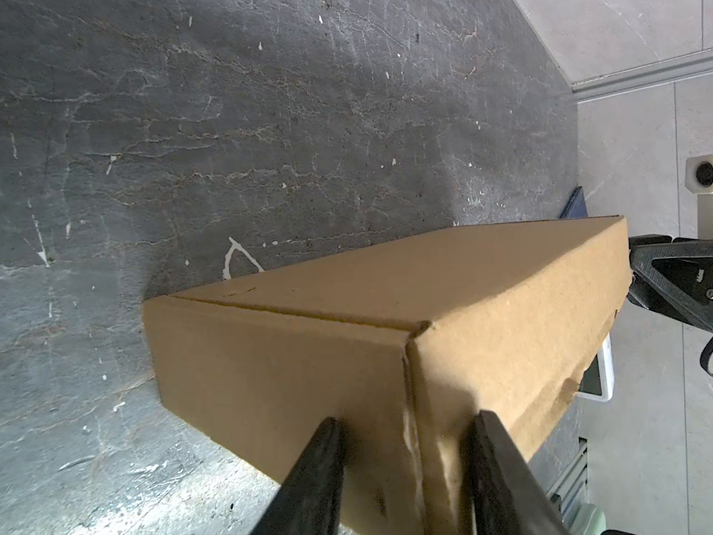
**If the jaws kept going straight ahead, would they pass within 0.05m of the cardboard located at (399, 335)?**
yes

